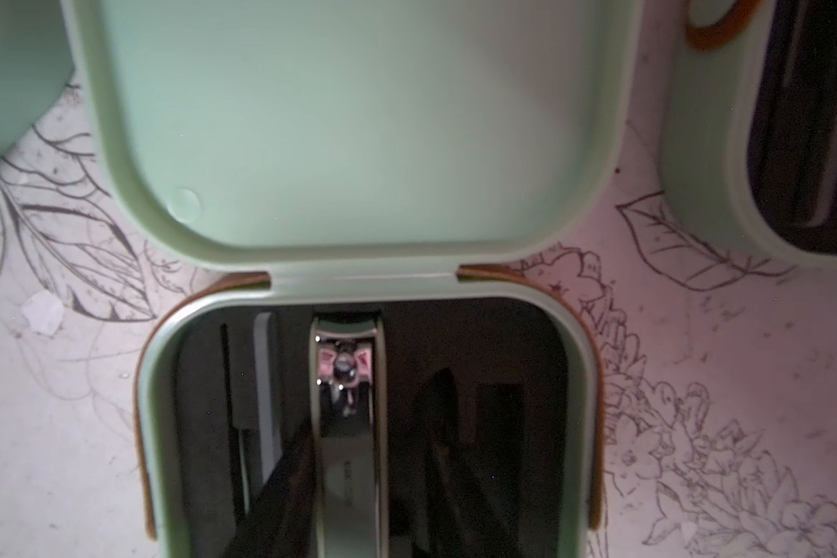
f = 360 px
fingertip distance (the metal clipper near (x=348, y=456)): 0.01 metres
